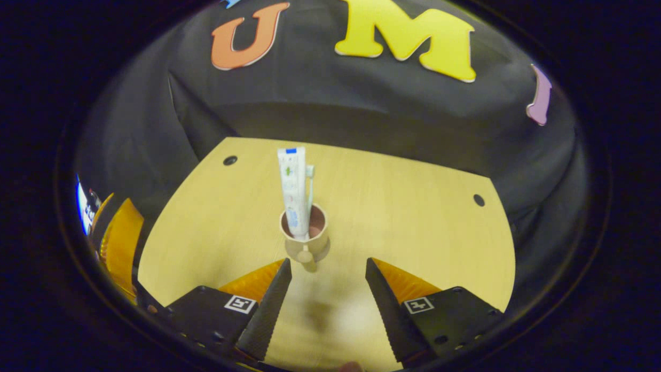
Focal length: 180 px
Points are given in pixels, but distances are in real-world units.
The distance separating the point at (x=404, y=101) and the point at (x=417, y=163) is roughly 10.0 in.
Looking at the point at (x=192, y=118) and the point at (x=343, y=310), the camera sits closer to the point at (x=343, y=310).
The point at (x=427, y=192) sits 17.5 in from the camera.
